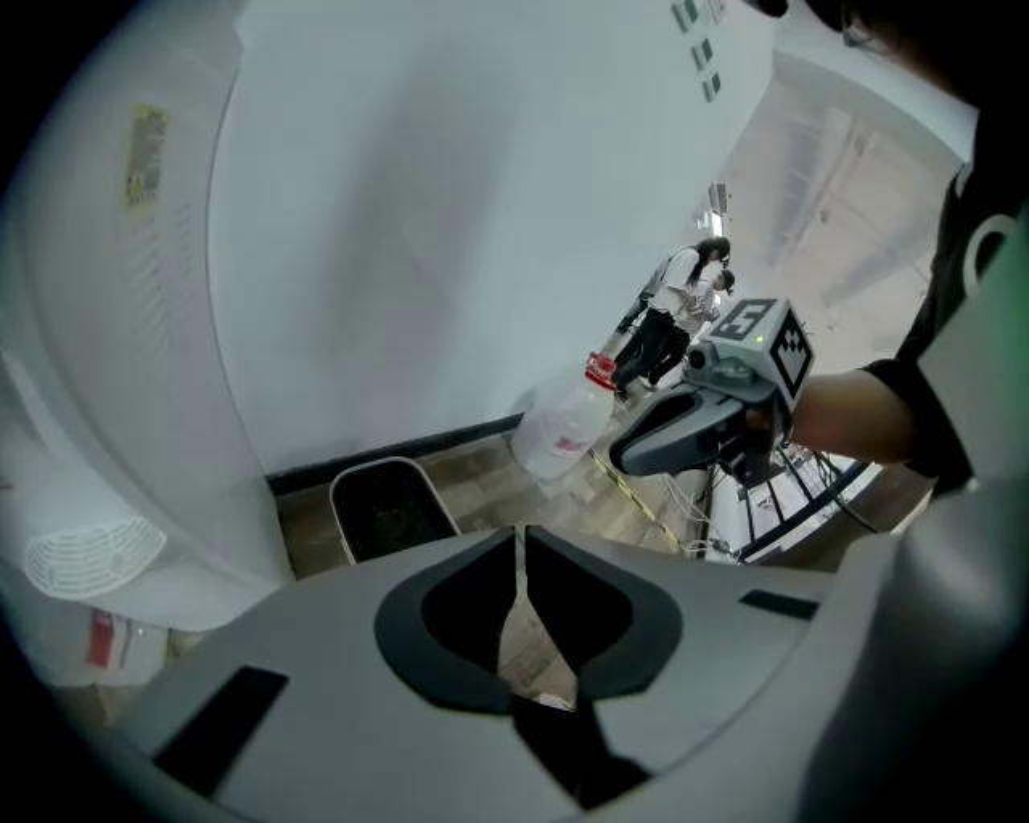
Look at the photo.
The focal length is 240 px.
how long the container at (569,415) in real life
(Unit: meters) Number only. 0.52
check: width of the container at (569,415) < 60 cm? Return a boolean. true
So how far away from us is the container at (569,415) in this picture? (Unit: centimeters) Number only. 79
